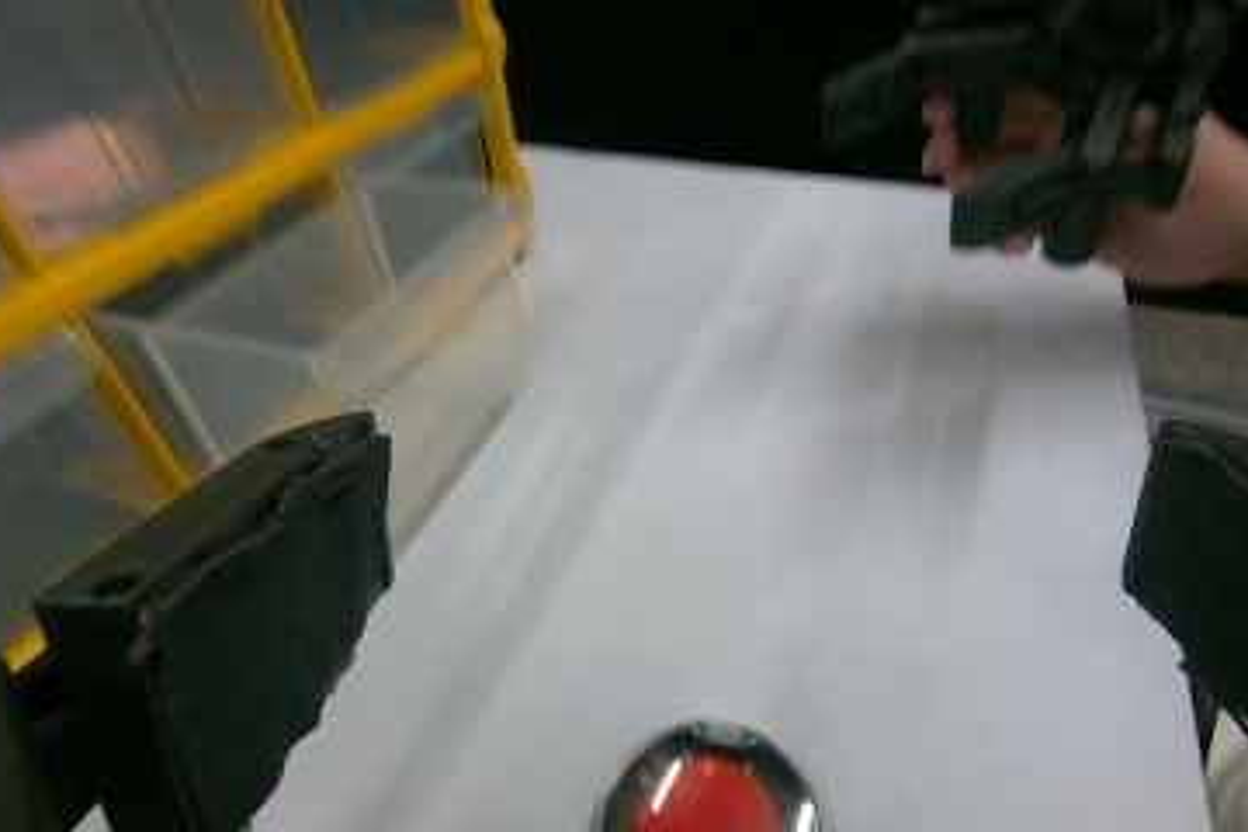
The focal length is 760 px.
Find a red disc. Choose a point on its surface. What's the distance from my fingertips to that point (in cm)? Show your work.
Where the fingertips would meet: at (750, 466), depth ≈ 11.4 cm
Red disc: at (708, 795), depth ≈ 21.1 cm
Forward = object depth - fingertip depth = 21.1 - 11.4 = 9.7 cm
Right of the fingertips ≈ -0.3 cm
Down from the fingertips ≈ 9.9 cm
Total distance = sqrt(forward^2 + right^2 + down^2) = sqrt(9.7^2 + (-0.3)^2 + 9.9^2) = 13.9 cm
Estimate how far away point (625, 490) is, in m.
0.314
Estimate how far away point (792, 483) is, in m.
0.313
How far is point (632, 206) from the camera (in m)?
0.513
